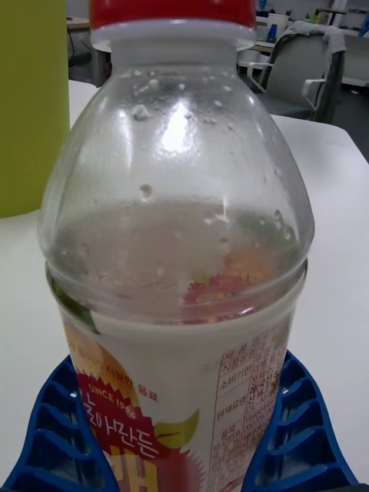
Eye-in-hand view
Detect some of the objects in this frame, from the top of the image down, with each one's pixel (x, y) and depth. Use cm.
gray office chair: [297, 82]; 219.5 cm
green cylindrical container: [34, 93]; 26.0 cm

